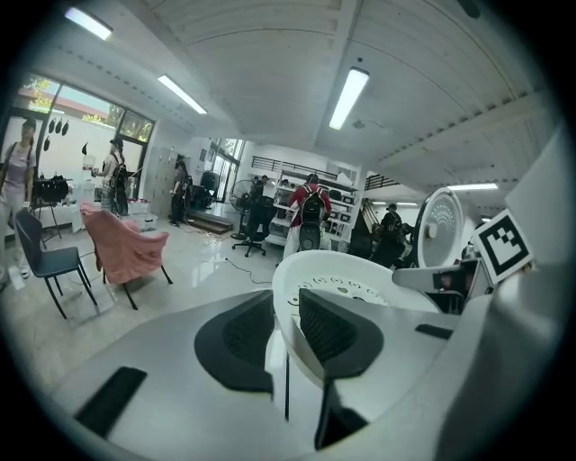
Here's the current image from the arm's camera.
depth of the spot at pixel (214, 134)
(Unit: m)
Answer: 3.2 meters
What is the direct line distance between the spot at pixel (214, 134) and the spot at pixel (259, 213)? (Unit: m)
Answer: 3.0 meters
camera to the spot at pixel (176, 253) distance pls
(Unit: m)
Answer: 1.8 meters
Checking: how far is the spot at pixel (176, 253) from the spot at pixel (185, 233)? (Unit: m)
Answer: 0.9 meters
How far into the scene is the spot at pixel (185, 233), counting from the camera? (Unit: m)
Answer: 2.5 meters
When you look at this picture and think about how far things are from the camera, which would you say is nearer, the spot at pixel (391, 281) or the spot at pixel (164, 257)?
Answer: The spot at pixel (391, 281)
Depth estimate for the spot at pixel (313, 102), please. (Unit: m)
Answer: 1.7 meters
